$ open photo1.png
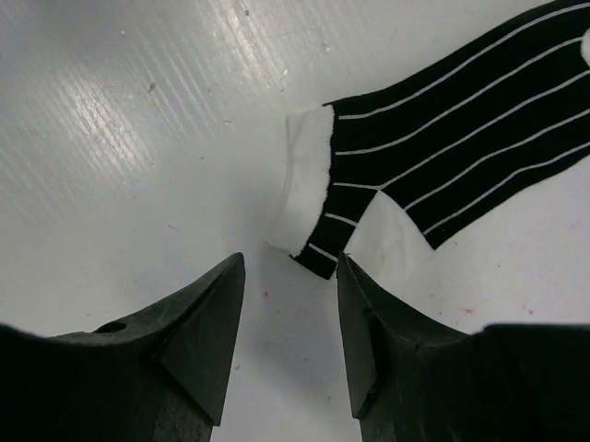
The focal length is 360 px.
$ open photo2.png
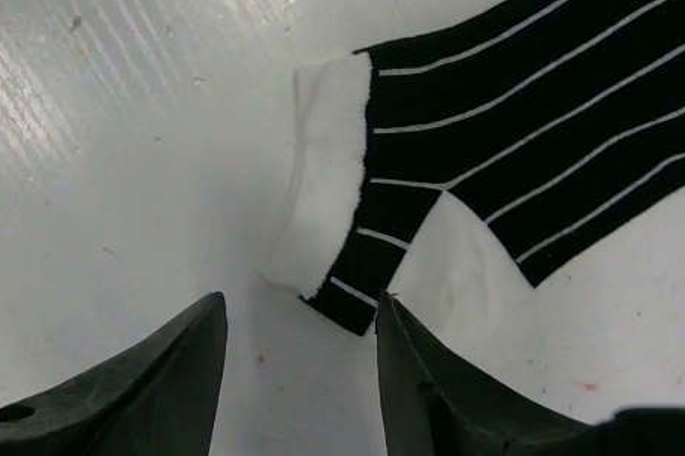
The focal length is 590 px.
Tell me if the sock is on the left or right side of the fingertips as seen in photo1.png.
Right.
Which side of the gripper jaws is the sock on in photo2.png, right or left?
Right.
